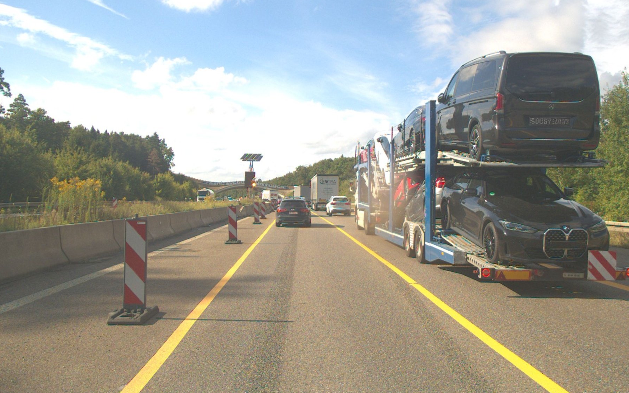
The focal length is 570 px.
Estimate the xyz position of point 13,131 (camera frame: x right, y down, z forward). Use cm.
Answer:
(-2781, -570, 5249)

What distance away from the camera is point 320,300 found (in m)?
8.36

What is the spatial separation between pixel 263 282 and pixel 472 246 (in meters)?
3.96

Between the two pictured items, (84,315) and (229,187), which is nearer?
(84,315)

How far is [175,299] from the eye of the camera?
27.7 ft

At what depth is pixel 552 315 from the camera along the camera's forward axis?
7386 mm

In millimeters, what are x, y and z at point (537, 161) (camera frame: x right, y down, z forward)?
(3637, -538, 9168)

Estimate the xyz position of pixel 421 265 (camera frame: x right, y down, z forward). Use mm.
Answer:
(2397, 1477, 12689)

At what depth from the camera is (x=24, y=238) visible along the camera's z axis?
1094 centimetres

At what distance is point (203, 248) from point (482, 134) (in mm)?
9619

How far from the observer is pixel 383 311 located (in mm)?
7537

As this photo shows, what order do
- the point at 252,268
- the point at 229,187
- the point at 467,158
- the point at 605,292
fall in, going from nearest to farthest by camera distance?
1. the point at 605,292
2. the point at 467,158
3. the point at 252,268
4. the point at 229,187

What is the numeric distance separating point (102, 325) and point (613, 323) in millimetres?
6223

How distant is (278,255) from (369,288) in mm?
5718

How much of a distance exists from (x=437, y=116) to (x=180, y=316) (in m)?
6.95

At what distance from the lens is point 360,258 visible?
14.1m

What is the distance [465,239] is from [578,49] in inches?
158

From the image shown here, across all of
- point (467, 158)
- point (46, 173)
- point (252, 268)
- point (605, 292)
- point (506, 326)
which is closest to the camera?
point (506, 326)

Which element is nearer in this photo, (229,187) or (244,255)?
(244,255)

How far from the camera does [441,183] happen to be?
38.7ft

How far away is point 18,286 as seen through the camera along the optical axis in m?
9.91

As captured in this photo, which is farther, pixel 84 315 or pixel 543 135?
pixel 543 135

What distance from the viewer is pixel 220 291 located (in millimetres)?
9250
